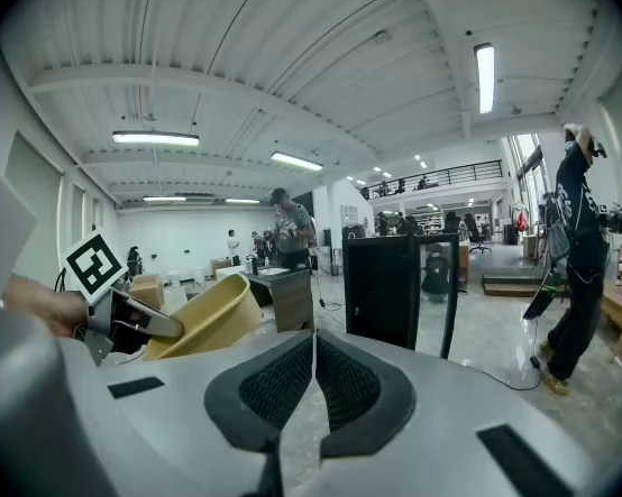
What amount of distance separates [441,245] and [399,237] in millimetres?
264

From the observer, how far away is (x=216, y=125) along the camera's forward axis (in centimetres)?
199.4

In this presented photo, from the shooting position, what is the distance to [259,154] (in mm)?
3139

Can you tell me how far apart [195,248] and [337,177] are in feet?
16.053

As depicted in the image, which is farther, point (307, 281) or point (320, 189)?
point (320, 189)

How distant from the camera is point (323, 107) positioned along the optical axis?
1970mm

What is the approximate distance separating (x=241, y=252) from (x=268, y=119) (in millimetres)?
4536

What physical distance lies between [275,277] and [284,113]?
2.078 metres

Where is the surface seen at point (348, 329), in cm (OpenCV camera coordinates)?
(22.4, 48.6, 95.0)

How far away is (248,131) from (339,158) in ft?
7.030

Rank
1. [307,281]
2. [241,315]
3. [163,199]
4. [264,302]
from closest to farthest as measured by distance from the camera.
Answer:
[241,315], [307,281], [264,302], [163,199]

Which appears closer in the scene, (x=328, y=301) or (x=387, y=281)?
(x=387, y=281)

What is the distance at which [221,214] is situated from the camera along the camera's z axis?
210.83 inches

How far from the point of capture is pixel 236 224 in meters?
5.629

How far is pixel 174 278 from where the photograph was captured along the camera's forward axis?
14.735ft

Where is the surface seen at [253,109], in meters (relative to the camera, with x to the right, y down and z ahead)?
(-0.783, -1.867, 1.834)

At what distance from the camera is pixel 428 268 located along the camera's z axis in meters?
0.725

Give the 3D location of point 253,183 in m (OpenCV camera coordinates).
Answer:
(-1.701, -1.910, 4.663)

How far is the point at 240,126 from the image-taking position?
2.152m

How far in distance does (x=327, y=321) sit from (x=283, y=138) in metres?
3.040

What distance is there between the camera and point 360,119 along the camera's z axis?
2.260 m

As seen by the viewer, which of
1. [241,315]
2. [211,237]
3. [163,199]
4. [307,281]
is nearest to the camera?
[241,315]

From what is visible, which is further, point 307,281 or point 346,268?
point 307,281
